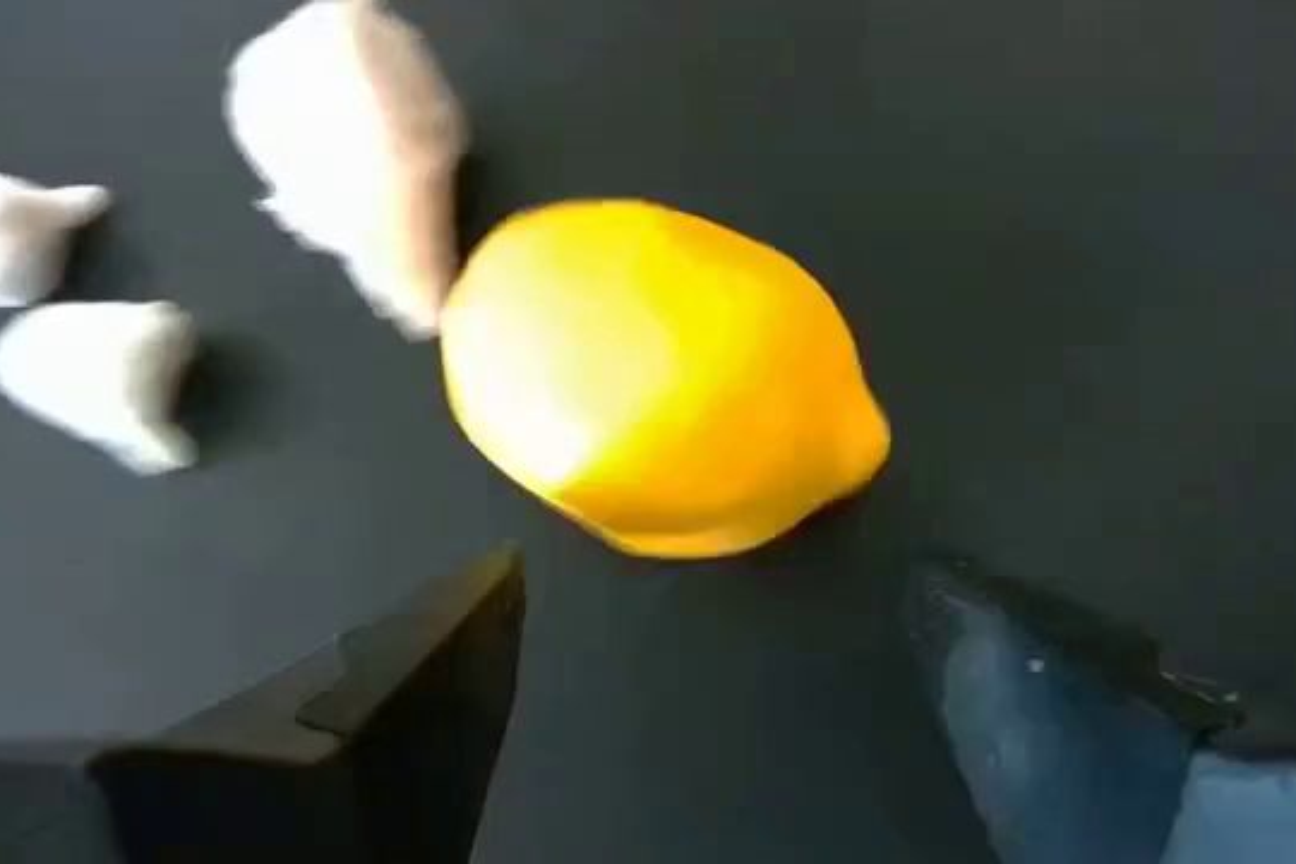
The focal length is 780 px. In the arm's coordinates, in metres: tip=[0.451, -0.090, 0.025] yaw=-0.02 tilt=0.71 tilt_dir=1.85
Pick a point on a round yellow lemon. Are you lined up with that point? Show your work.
Round yellow lemon: pixel (661, 380)
Going straight down, the gripper lands at: (745, 598)
Offset right in the image ≈ -0.002 m
Offset up in the image ≈ 0.021 m
Image right, in the arm's axes = (cos(yaw), sin(yaw)) = (cos(-0.02), sin(-0.02)) = (1.000, -0.020)
Image up, in the arm's axes = (-sin(yaw), cos(yaw)) = (0.020, 1.000)
Move = offset right × image right + offset up × image up = -0.002 × (1.000, -0.020) + 0.021 × (0.020, 1.000) = (-0.002, 0.021) m
Target = tip + move = (0.451, -0.090) + (-0.002, 0.021) = (0.449, -0.069) m
Distance to move = √((-0.002)² + 0.021²) = 0.021 m
Lined up (within 0.02 m)? 0.021 ≥ 0.02, so no
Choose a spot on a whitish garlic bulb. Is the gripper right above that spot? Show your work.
Whitish garlic bulb: pixel (366, 157)
Going straight down, the gripper lands at: (745, 598)
Offset right in the image ≈ -0.067 m
Offset up in the image ≈ 0.084 m
Image right, in the arm's axes = (cos(yaw), sin(yaw)) = (cos(-0.02), sin(-0.02)) = (1.000, -0.020)
Image up, in the arm's axes = (-sin(yaw), cos(yaw)) = (0.020, 1.000)
Move = offset right × image right + offset up × image up = -0.067 × (1.000, -0.020) + 0.084 × (0.020, 1.000) = (-0.065, 0.085) m
Target = tip + move = (0.451, -0.090) + (-0.065, 0.085) = (0.386, -0.005) m
Distance to move = √((-0.065)² + 0.085²) = 0.107 m
Lined up (within 0.02 m)? 0.107 ≥ 0.02, so no
